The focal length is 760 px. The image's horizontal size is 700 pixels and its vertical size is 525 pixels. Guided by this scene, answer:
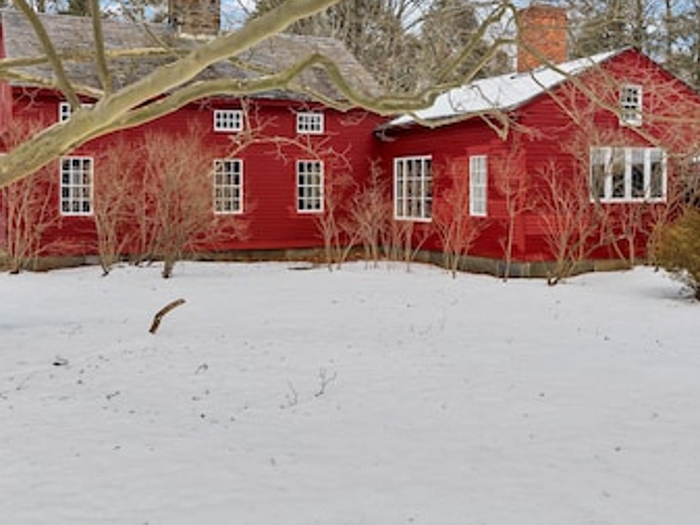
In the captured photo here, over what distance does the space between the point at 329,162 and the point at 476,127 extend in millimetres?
4568

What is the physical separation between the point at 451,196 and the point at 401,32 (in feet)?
19.4

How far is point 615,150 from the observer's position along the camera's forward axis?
1556 centimetres

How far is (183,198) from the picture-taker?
50.2 ft

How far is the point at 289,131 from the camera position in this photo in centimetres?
1896

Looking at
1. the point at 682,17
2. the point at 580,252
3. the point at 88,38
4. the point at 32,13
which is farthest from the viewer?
the point at 682,17

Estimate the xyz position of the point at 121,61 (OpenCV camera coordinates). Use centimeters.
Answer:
(-542, -484, 1828)

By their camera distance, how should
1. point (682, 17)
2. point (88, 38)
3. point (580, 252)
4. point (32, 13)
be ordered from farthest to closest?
point (682, 17) → point (88, 38) → point (580, 252) → point (32, 13)

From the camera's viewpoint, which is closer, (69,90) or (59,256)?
(69,90)

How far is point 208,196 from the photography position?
15.8 metres

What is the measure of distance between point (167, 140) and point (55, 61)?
1140cm

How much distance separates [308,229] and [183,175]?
462 centimetres

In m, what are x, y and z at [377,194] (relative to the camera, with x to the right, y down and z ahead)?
(0.68, -1.71, 18.60)

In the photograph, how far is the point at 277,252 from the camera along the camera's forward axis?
19.1 m

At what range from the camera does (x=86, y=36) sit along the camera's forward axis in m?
18.1

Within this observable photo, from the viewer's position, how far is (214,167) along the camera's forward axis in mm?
17092

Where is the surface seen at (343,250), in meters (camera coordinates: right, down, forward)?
(-0.13, -0.34, 18.61)

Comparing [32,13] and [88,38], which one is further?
[88,38]

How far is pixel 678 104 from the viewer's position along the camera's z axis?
15.2m

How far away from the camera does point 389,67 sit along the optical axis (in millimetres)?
21415

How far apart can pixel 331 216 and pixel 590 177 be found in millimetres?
5830

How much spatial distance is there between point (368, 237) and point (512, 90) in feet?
15.6

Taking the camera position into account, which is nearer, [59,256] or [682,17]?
[59,256]
